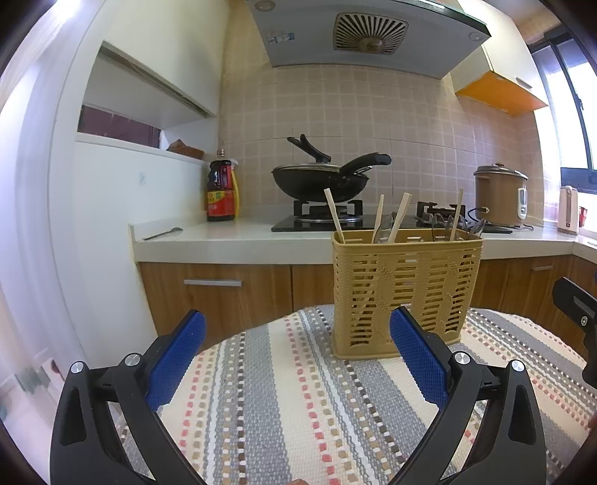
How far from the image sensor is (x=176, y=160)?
0.646m

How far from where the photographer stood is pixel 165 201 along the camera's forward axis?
0.611 meters

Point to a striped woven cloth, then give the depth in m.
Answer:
(284, 392), 0.206 m

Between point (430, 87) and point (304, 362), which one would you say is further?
point (430, 87)

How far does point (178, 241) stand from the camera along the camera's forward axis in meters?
0.453

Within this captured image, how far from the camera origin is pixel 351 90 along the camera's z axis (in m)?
0.871

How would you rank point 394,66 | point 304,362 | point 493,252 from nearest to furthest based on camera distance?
point 304,362, point 493,252, point 394,66

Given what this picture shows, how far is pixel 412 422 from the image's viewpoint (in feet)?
0.474

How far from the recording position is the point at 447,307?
22.6cm

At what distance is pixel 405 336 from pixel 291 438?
15.0cm

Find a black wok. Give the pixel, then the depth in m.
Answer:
(317, 183), 0.611 m

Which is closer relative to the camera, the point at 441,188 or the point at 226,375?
the point at 226,375

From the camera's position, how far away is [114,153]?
0.371m

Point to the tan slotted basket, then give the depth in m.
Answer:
(405, 291), 0.222 m

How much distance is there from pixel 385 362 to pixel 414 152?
994 millimetres

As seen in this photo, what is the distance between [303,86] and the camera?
0.884 meters

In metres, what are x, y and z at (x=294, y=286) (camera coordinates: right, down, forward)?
(-0.006, 0.081, 0.467)

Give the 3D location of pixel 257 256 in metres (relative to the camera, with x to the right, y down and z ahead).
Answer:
(-0.079, 0.019, 0.443)

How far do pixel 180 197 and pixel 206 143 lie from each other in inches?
15.78

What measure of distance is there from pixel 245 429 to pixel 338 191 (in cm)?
58.8
